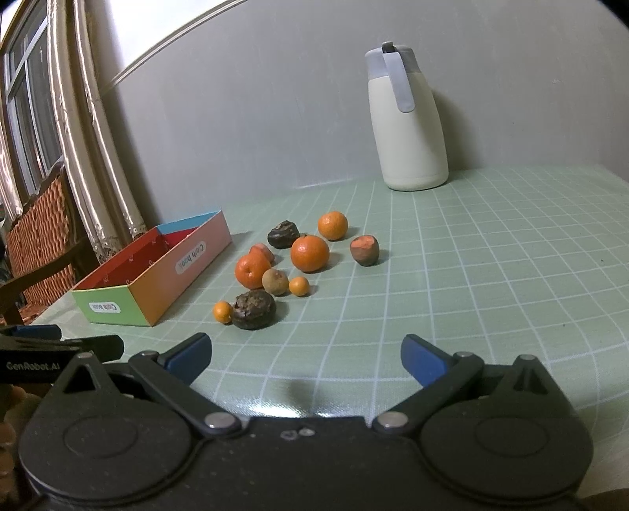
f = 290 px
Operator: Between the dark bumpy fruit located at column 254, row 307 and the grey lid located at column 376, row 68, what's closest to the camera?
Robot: The dark bumpy fruit
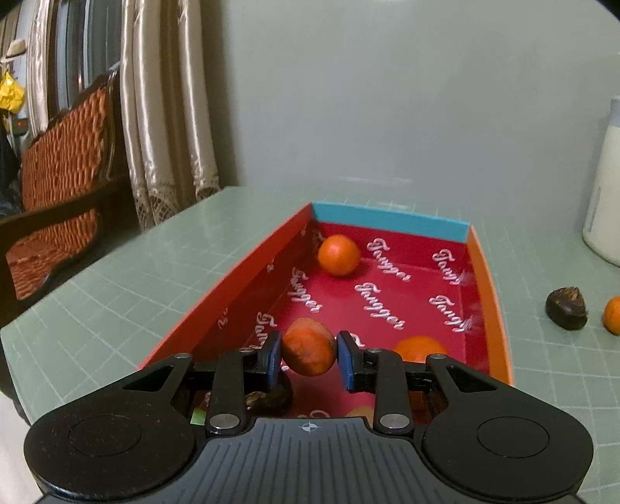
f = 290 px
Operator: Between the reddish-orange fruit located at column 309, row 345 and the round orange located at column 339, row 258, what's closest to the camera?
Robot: The reddish-orange fruit
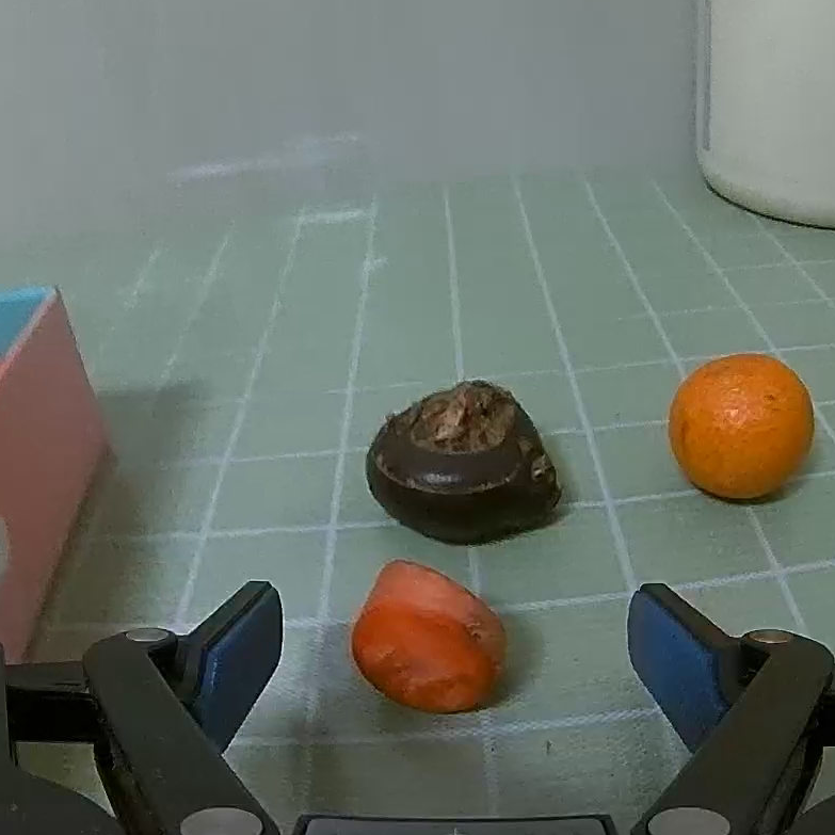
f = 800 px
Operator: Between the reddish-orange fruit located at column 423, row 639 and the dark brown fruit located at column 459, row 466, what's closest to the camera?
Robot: The reddish-orange fruit
